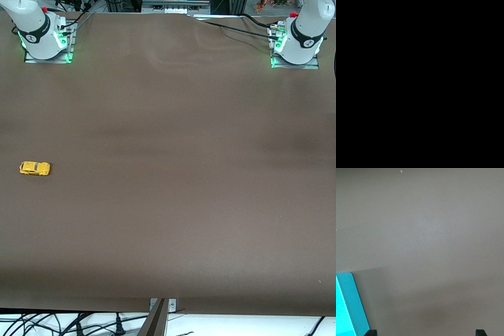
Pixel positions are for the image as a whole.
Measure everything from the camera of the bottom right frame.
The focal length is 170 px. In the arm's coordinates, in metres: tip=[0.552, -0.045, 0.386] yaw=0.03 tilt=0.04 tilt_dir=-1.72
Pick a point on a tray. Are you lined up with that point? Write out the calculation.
Tray: at (346, 293)
Spot straight below the gripper: (435, 273)
Error right in the image ≈ -0.257 m
Error up in the image ≈ -0.042 m
Image right, in the arm's axes = (cos(yaw), sin(yaw)) = (cos(0.03), sin(0.03)) = (1.000, 0.030)
Image up, in the arm's axes = (-sin(yaw), cos(yaw)) = (-0.030, 1.000)
Move = error right × image right + error up × image up = -0.257 × (1.000, 0.030) + (-0.042) × (-0.030, 1.000) = (-0.256, -0.050) m
Goal = tip + move = (0.552, -0.045) + (-0.256, -0.050) = (0.296, -0.095) m
Length of the move = √((-0.256)² + (-0.050)²) = 0.261 m
Lined up (within 0.02 m)? 0.261 ≥ 0.02, so no
